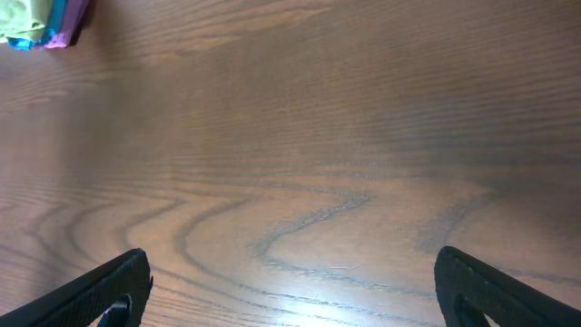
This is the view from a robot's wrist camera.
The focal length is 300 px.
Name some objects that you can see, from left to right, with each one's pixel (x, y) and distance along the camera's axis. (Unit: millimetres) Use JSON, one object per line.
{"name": "blue cloth", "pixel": [54, 24], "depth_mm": 477}
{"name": "purple cloth", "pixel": [66, 38], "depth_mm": 492}

